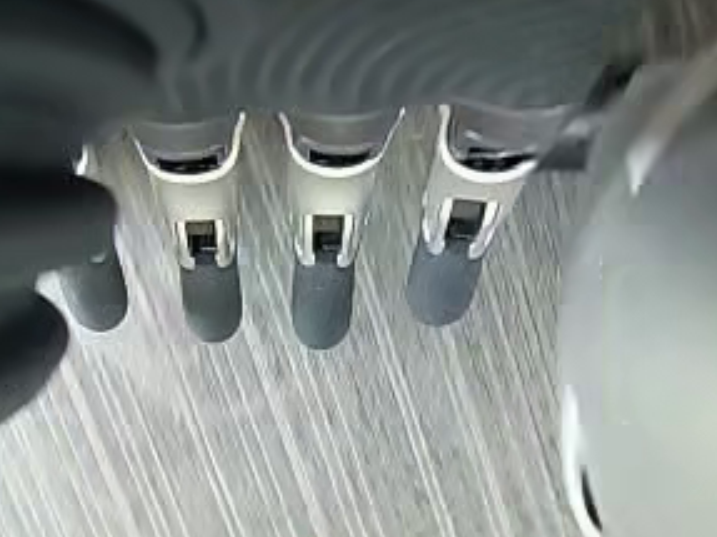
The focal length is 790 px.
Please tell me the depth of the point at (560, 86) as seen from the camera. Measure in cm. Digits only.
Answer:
10.3
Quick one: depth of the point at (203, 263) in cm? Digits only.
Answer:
18.2
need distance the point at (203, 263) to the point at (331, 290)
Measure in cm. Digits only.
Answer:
3.7
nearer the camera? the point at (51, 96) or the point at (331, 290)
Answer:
point at (51, 96)
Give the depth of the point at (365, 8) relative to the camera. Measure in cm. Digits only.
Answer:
8.5
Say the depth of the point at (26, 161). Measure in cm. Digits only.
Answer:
6.2
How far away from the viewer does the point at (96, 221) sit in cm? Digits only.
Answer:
7.4
